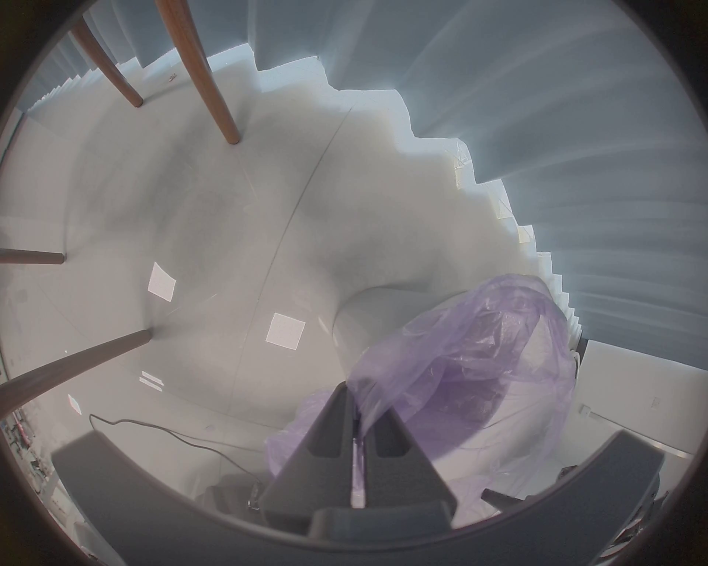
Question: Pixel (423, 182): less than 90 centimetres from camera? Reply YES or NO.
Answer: YES.

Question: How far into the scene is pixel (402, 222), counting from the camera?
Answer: 39.4 centimetres.

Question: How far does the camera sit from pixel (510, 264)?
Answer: 53.2 centimetres.

